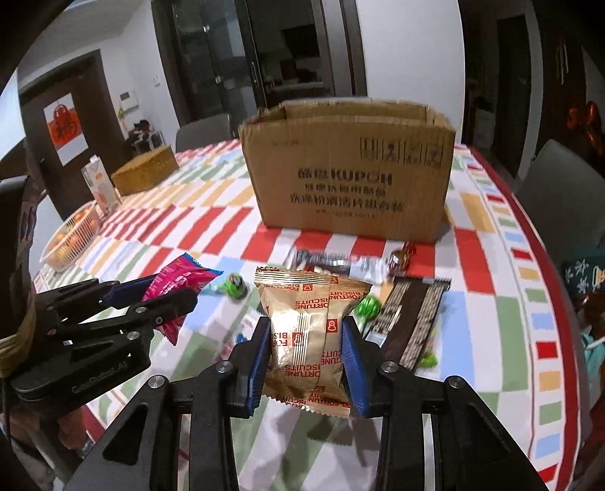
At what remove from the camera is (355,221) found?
0.27m

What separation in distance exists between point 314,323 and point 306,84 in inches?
139.70

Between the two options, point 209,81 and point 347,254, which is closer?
point 347,254

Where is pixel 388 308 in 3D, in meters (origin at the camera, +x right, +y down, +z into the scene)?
(0.075, 0.043, 0.198)

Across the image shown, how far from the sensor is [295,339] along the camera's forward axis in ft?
0.35

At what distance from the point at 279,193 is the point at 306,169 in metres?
0.05

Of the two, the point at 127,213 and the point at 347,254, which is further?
the point at 127,213

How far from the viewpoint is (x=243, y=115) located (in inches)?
60.03

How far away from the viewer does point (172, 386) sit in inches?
2.50

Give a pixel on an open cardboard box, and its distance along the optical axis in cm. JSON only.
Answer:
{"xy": [348, 178], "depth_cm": 23.3}

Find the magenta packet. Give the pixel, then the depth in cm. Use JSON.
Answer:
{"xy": [177, 284], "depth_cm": 14.5}

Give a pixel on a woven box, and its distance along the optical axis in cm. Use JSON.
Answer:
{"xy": [146, 170], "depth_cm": 55.1}

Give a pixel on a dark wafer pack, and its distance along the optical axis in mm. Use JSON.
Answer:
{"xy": [412, 317], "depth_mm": 177}

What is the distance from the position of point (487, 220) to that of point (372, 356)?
34.3 centimetres

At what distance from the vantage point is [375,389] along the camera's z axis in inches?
2.58

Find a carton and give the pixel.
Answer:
[100, 185]

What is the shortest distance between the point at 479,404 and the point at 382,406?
33mm

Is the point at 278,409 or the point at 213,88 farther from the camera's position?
the point at 213,88

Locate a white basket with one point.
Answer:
[72,238]

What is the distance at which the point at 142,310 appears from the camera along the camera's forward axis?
0.353 ft

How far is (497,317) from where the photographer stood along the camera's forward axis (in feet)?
0.59

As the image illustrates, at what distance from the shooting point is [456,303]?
0.668ft

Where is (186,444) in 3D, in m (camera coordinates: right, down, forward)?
(-0.106, 0.164, 0.138)
